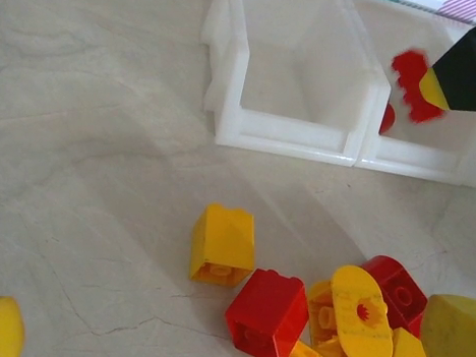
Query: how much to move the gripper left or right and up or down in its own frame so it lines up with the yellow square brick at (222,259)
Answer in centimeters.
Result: right by 0.2; down by 7.9
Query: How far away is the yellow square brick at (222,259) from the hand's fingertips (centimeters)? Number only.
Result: 14.2
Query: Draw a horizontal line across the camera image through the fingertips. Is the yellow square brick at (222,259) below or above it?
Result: above
